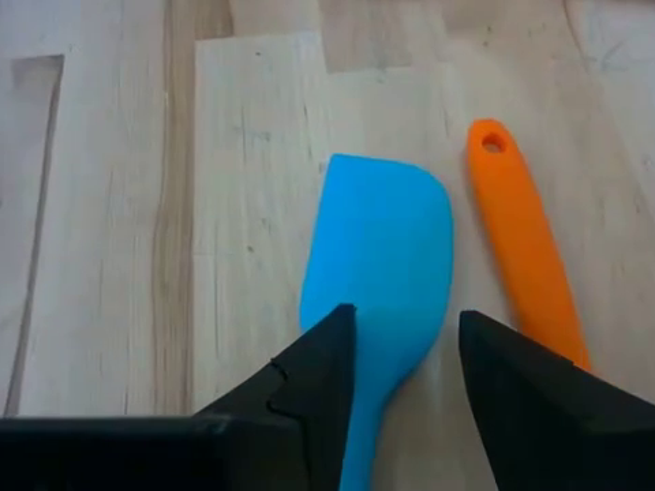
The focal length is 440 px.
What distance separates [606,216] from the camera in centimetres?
12.1

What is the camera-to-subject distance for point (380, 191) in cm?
12.3

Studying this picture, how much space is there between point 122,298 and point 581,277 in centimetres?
12.7

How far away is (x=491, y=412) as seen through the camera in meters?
0.08

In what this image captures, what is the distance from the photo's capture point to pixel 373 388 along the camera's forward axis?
106 millimetres

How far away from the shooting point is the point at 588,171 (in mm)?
126

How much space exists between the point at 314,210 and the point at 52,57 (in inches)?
4.43

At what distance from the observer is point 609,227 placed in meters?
0.12

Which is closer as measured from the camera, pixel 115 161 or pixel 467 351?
pixel 467 351

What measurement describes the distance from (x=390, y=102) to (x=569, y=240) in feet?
0.23

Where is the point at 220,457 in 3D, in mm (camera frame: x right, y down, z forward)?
(-9, 17, 36)

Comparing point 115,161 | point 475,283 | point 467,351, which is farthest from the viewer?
point 115,161

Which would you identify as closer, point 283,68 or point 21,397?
point 21,397

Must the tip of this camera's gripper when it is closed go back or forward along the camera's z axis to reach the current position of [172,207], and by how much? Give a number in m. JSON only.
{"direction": "forward", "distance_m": 0.028}

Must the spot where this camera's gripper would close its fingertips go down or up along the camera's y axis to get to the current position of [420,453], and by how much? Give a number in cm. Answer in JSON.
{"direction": "down", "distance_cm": 3.0}

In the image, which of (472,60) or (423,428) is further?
(472,60)

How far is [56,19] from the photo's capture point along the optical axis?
17.0 cm

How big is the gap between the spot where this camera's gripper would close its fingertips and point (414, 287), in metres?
0.01

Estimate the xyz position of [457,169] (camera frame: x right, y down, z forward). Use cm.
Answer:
(3.9, -2.3, 13.1)

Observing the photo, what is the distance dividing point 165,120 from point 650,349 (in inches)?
6.19

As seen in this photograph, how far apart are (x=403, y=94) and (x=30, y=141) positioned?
121 millimetres

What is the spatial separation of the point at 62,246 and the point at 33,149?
38mm

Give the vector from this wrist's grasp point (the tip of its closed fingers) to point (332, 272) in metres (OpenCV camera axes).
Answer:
(-0.019, -0.013, 0.008)

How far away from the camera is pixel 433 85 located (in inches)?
5.63

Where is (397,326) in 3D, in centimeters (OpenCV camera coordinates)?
(1.8, 2.0, 11.0)

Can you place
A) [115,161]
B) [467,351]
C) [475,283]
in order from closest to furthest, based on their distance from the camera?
[467,351] → [475,283] → [115,161]

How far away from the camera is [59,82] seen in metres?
0.16
